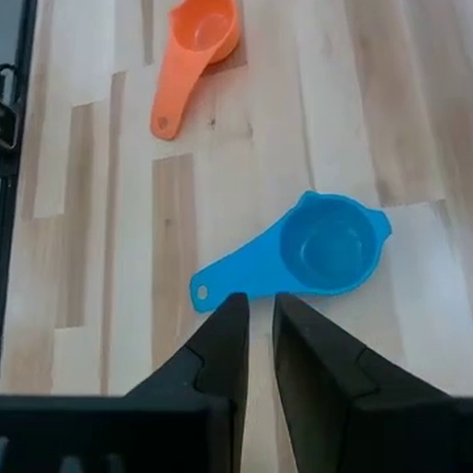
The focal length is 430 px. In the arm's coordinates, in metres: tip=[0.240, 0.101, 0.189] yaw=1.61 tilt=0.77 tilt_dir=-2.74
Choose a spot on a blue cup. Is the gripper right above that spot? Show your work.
Blue cup: at (313, 256)
Where the gripper would land: (334, 362)
Gap right in the image: about -0.007 m
Gap up in the image: about 0.072 m
Image right, in the arm's axes = (cos(yaw), sin(yaw)) = (cos(1.61), sin(1.61)) = (-0.039, 0.999)
Image up, in the arm's axes = (-sin(yaw), cos(yaw)) = (-0.999, -0.039)
Move = gap right * image right + gap up * image up = -0.007 * (-0.039, 0.999) + 0.072 * (-0.999, -0.039) = (-0.072, -0.010) m
Goal = tip + move = (0.240, 0.101) + (-0.072, -0.010) = (0.168, 0.091) m
Length of the move = sqrt((-0.072)^2 + (-0.010)^2) = 0.073 m
Lined up (within 0.02 m)? 0.073 >= 0.02, so no
